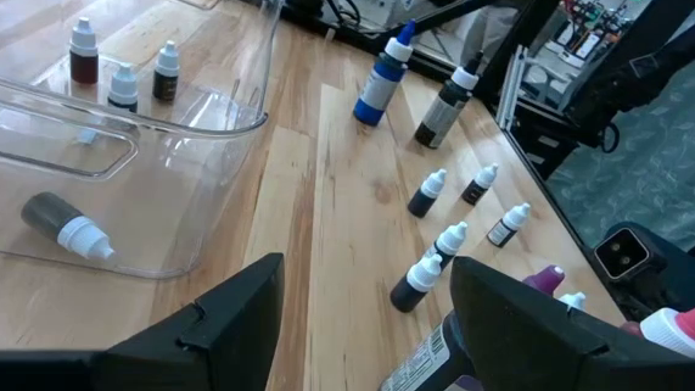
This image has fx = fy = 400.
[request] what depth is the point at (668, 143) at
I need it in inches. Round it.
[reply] 73
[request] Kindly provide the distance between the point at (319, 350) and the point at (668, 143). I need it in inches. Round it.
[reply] 89
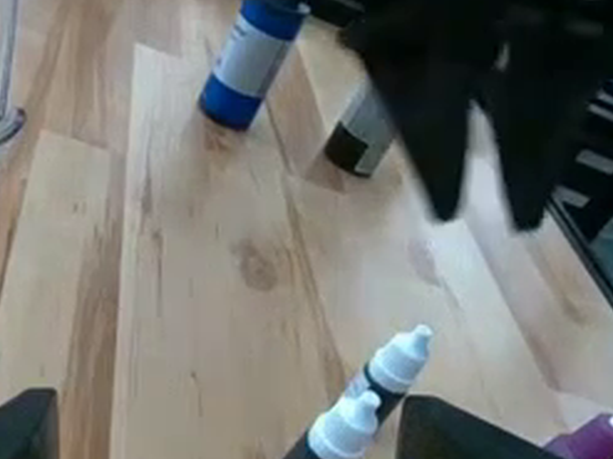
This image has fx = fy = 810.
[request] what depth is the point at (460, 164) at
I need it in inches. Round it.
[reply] 12
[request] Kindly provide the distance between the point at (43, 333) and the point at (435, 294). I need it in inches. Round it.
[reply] 9
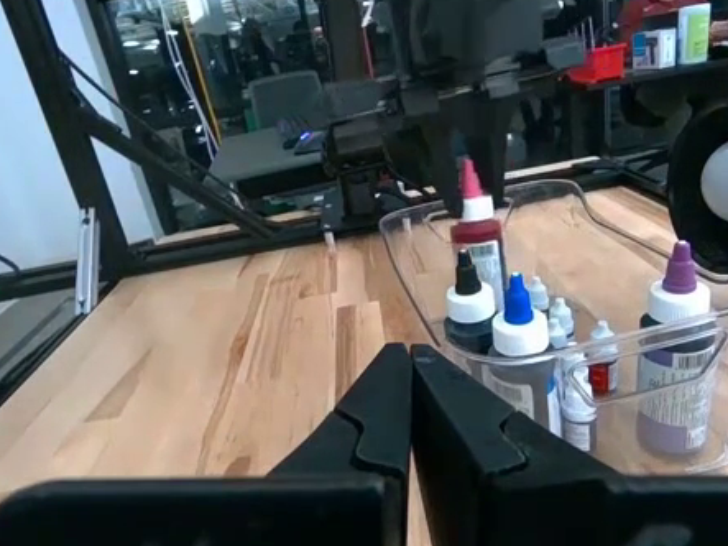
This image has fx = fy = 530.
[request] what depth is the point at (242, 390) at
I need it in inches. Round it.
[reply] 17
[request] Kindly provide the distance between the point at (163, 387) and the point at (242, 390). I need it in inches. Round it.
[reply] 3
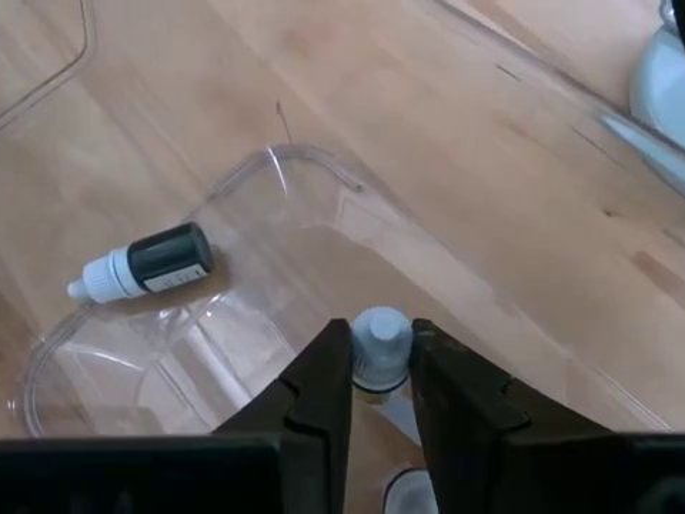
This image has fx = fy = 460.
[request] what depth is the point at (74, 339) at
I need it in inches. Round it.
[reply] 7
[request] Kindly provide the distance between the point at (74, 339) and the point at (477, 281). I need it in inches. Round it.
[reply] 6
